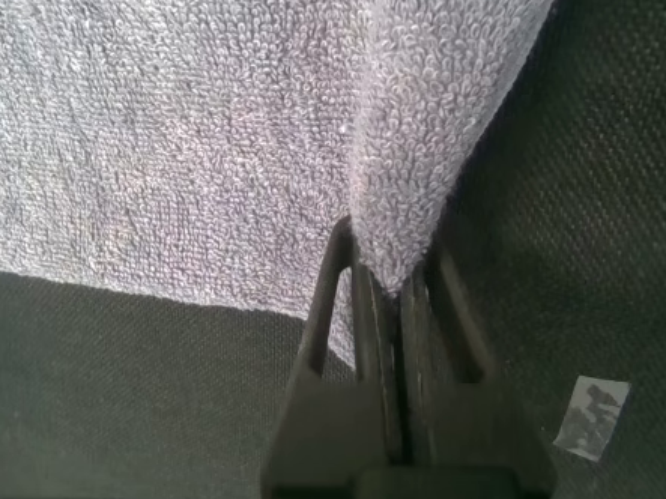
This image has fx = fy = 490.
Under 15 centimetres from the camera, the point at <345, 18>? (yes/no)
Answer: yes
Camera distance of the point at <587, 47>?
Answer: about 10.0 centimetres
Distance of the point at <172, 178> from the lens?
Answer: about 13.5 centimetres
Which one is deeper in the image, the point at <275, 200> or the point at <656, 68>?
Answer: the point at <275, 200>
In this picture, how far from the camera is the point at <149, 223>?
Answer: about 14.3 centimetres
